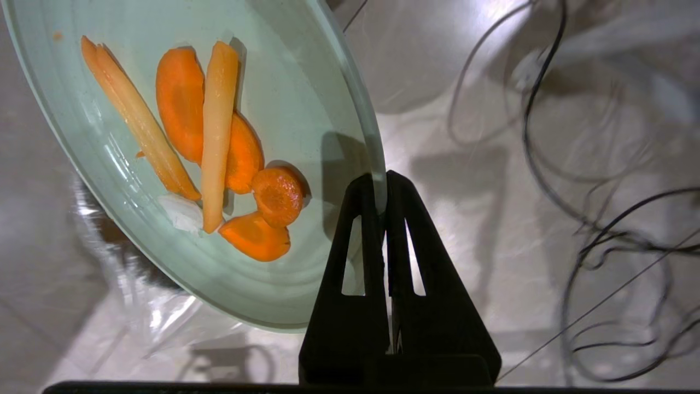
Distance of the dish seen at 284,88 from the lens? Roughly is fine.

14 cm

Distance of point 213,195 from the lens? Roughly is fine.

16 cm

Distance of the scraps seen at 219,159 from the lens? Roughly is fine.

15 cm

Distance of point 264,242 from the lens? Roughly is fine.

17 cm

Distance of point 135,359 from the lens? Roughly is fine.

77 cm

